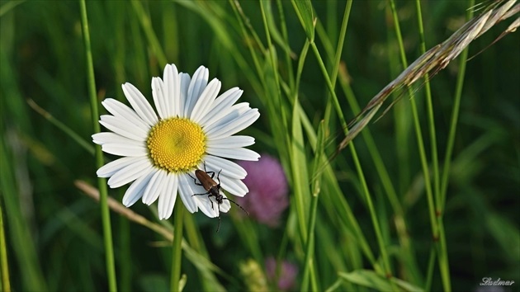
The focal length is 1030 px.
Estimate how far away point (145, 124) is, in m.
0.258
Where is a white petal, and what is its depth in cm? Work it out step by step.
Position in the image: (234, 125)
Edges: (208, 138), (259, 113)
Span in pixels = sqrt((259 - 208)^2 + (138 - 113)^2) = 57 px
Physical span: about 1.4 cm
Distance from the camera = focal length * physical span / span in pixels = 1030 * 1.4 / 57 = 25.3 cm
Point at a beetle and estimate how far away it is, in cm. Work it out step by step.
Position in the image: (212, 189)
Edges: (197, 169), (248, 215)
Span in pixels = sqrt((248 - 197)^2 + (215 - 169)^2) = 69 px
Physical span: about 1.7 cm
Distance from the camera = focal length * physical span / span in pixels = 1030 * 1.7 / 69 = 25.4 cm
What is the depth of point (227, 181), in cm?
25.1
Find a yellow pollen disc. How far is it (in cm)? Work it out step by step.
Position in the image: (176, 144)
Edges: (148, 146), (205, 143)
Span in pixels = sqrt((205 - 148)^2 + (146 - 143)^2) = 57 px
Physical span: about 1.4 cm
Distance from the camera = focal length * physical span / span in pixels = 1030 * 1.4 / 57 = 25.3 cm
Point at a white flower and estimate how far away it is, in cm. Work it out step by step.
Position in the image: (177, 142)
Edges: (97, 170), (259, 115)
Span in pixels = sqrt((259 - 97)^2 + (170 - 115)^2) = 171 px
Physical span: about 4.2 cm
Distance from the camera = focal length * physical span / span in pixels = 1030 * 4.2 / 171 = 25.3 cm
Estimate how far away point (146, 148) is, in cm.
25.4
